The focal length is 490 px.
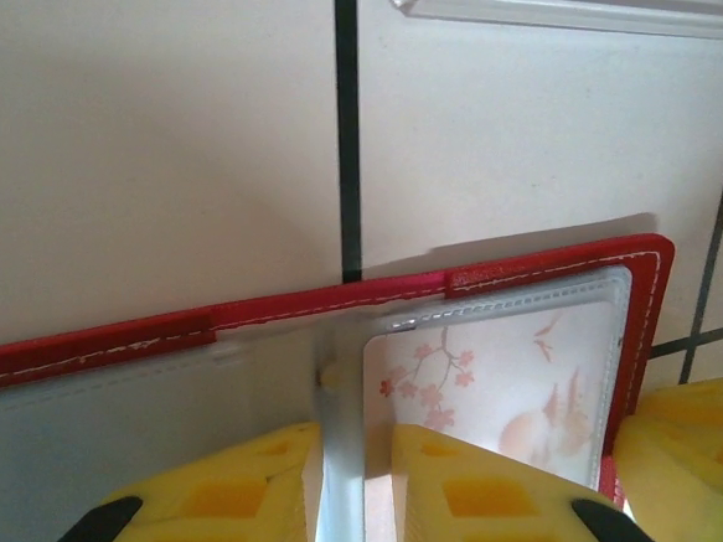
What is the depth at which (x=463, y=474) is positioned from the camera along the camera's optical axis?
0.235 ft

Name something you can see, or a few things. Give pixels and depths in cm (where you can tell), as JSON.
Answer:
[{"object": "clear plastic box", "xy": [548, 5]}, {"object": "pale rectangular card", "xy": [499, 391], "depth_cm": 10.8}]

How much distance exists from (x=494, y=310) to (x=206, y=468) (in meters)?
0.06

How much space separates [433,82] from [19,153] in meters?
0.06

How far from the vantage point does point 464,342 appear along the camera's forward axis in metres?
0.10

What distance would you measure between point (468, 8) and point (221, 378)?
76 mm

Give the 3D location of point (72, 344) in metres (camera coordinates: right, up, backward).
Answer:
(-0.045, -0.011, -0.074)

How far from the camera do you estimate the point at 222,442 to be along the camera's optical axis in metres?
0.09

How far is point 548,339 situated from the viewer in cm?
10.9

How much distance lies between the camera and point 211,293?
0.08 meters

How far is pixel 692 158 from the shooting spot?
0.12 meters

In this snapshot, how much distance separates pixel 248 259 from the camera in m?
0.08

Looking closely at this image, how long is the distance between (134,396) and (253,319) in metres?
0.02

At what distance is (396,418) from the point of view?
99 millimetres

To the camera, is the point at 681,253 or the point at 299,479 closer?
the point at 299,479

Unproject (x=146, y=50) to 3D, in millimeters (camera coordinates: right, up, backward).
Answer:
(-30, 31, -67)

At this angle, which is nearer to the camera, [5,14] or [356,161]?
[5,14]

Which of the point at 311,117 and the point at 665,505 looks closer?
the point at 311,117
